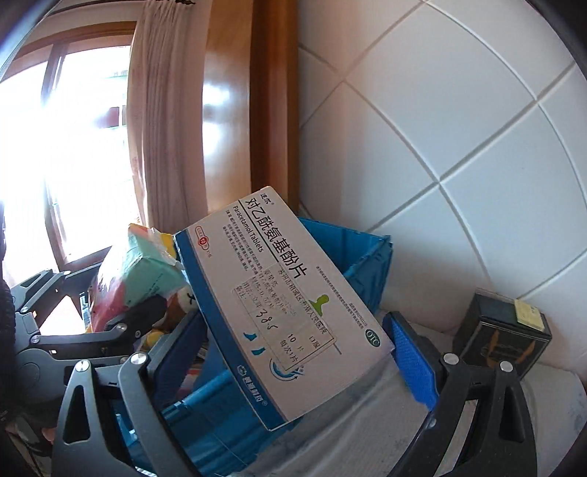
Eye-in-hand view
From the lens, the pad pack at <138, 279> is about 4.8 in away.
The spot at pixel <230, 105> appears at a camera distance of 26.7 in.
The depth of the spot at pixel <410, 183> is 21.9 in.
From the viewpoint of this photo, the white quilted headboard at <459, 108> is 15.5 in away.
